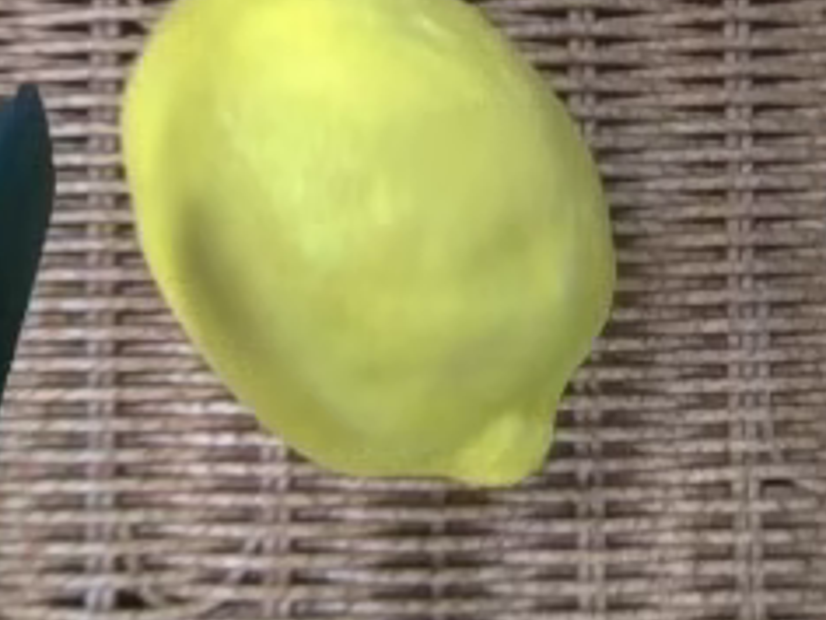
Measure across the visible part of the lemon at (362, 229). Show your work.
Physical span ≈ 6.0 cm
Opposite edges: (205, 356), (543, 85)
Span in pixels = √((543 − 205)² + (356 − 85)²) = 433 px
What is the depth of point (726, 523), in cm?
20.1
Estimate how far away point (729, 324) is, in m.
0.205
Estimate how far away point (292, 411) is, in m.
0.152
